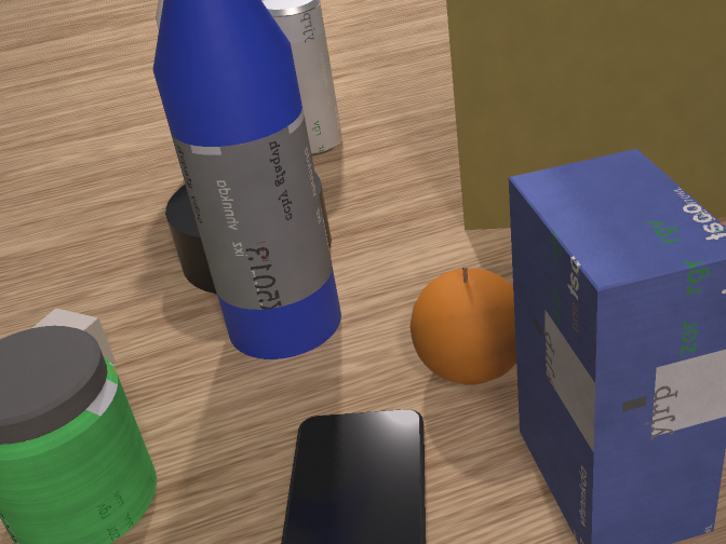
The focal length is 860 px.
dist the jar at <52, 437> to the box at <626, 345>?
Answer: 10.1 inches.
Depth estimate for the jar at <52, 437>, please.
Answer: 15.7 inches.
Report the depth value at the box at <626, 345>.
Answer: 12.6 inches.
Give me the range from the camera to point <457, 323>.
Answer: 18.4 inches.
More than 70 inches between the camera and point <72, 194>?
Answer: No.
